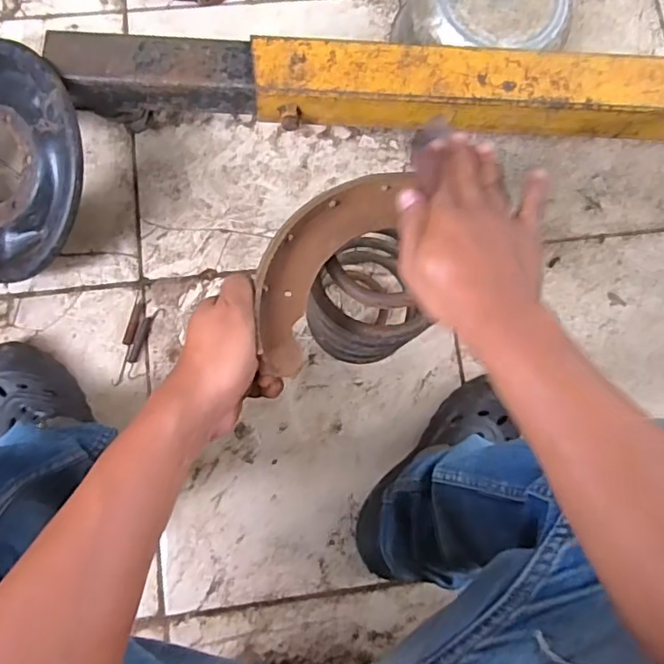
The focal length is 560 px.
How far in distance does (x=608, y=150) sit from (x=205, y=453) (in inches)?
27.63

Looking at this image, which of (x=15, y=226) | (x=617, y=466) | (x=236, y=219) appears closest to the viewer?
(x=617, y=466)

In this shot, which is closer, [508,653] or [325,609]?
[508,653]

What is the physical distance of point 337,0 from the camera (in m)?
0.783

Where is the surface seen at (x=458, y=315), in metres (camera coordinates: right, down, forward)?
(0.082, -0.012, 0.367)

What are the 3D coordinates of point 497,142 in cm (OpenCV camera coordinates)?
(23.6, -27.2, 78.2)

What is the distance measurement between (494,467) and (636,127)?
17.21 inches

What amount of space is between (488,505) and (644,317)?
428mm

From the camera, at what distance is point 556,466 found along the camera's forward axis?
0.326 metres

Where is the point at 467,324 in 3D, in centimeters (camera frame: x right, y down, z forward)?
(8.7, -0.6, 36.2)

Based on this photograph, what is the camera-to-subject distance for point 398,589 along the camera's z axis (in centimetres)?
70.3

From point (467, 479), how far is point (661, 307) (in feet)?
1.473

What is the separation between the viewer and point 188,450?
337 millimetres

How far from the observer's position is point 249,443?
2.312 feet

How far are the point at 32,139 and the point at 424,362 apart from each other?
1.784 feet

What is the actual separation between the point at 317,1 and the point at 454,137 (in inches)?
19.45

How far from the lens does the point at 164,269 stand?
723mm

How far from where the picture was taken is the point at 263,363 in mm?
364

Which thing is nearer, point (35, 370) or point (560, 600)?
point (560, 600)

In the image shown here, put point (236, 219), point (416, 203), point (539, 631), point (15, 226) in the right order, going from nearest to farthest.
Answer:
point (539, 631)
point (416, 203)
point (15, 226)
point (236, 219)

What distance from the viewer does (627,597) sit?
0.990ft

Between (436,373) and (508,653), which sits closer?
(508,653)

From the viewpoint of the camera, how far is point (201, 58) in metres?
0.586
